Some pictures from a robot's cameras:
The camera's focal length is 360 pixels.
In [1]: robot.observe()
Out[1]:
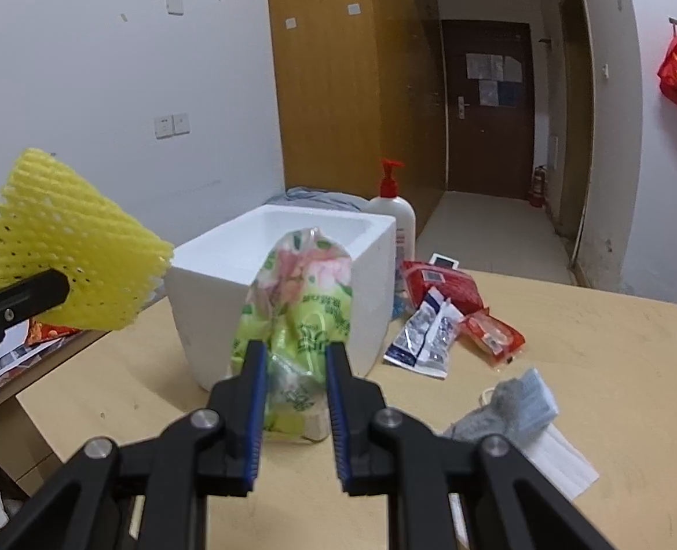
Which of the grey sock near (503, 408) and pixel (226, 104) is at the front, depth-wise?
Of the grey sock near (503, 408) and pixel (226, 104), the shallower in depth is the grey sock near (503, 408).

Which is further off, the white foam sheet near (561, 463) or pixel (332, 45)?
Between the white foam sheet near (561, 463) and pixel (332, 45), the greater distance from the camera belongs to pixel (332, 45).

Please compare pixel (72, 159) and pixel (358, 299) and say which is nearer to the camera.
Of pixel (72, 159) and pixel (358, 299), the camera is closer to pixel (358, 299).

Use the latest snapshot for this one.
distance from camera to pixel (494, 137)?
From the lens, pixel (494, 137) is about 354 centimetres away.

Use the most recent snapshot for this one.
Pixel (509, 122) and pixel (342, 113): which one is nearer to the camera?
For pixel (509, 122) versus pixel (342, 113), closer to the camera is pixel (342, 113).

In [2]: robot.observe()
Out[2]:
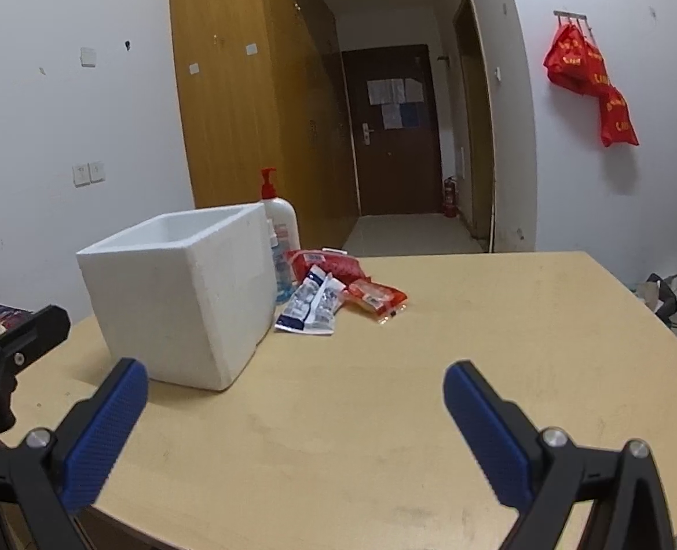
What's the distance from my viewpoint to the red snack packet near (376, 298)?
The photo places the red snack packet near (376, 298) at a depth of 48 centimetres.

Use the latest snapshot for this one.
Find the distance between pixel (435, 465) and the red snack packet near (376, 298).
The red snack packet near (376, 298) lies at a distance from pixel (435, 465) of about 27 centimetres.

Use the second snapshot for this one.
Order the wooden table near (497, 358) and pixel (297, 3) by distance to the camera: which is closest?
Of the two, the wooden table near (497, 358) and pixel (297, 3), the one nearest the camera is the wooden table near (497, 358).

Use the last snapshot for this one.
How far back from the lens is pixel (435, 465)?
The distance from the camera to pixel (435, 465) is 24 centimetres.

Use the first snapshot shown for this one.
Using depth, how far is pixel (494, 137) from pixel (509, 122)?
Straight-line distance, pixel (494, 137) to pixel (509, 122): 25 centimetres.

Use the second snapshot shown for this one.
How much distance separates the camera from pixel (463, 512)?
From the lens, pixel (463, 512) is about 19 centimetres away.

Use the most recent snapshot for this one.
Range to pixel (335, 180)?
The distance between the lens and pixel (335, 180) is 297 centimetres.

